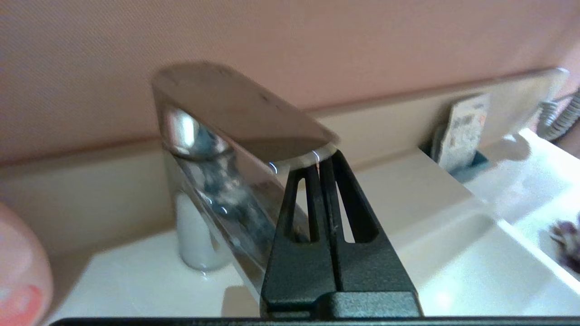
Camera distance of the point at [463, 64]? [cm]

Maybe 33.5 cm.

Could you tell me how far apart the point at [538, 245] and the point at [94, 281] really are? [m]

About 0.455 m apart.

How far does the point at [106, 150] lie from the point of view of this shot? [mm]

Roughly 197 mm from the viewpoint.

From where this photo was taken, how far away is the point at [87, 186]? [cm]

19.7 cm.

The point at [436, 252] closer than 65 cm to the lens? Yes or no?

yes

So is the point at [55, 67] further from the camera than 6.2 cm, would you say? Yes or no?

yes

